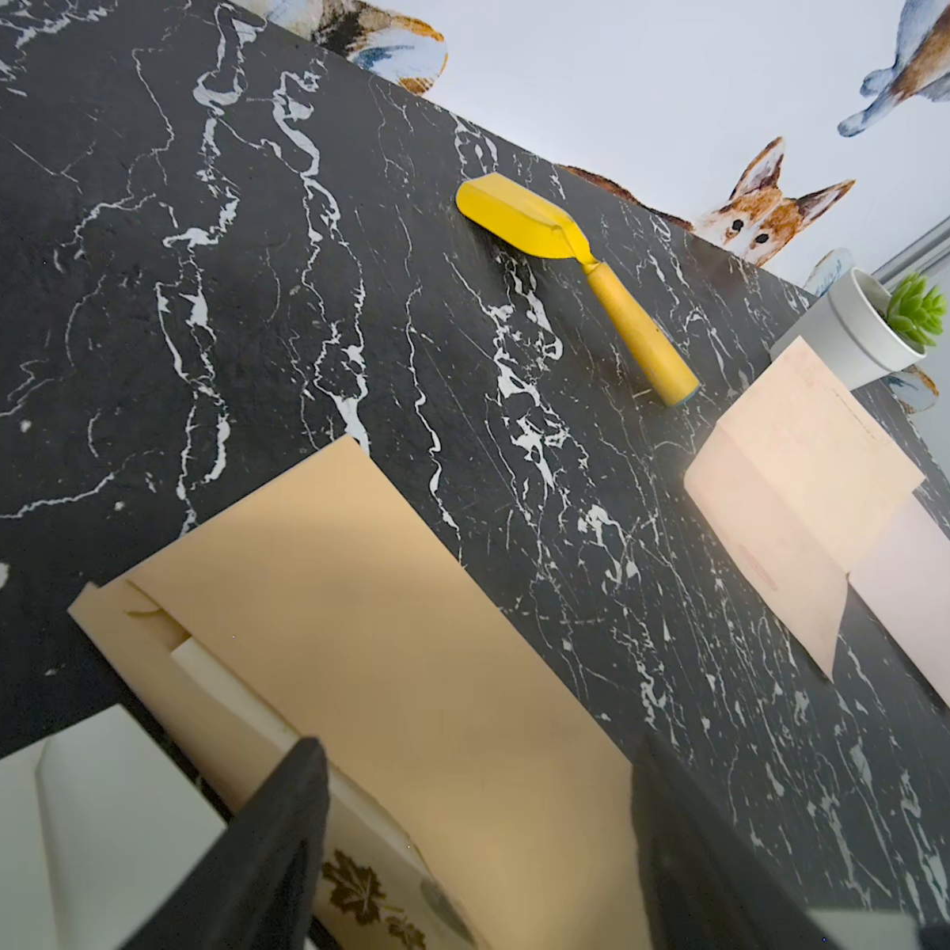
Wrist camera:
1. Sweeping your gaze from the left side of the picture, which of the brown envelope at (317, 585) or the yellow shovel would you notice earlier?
The brown envelope.
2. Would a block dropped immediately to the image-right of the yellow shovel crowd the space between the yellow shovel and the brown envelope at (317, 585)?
No.
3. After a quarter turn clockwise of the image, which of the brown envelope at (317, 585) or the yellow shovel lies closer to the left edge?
The brown envelope.
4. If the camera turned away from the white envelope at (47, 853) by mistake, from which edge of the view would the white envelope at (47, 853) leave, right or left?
Left.
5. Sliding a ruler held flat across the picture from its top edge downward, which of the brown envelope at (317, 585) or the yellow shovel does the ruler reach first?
The yellow shovel.
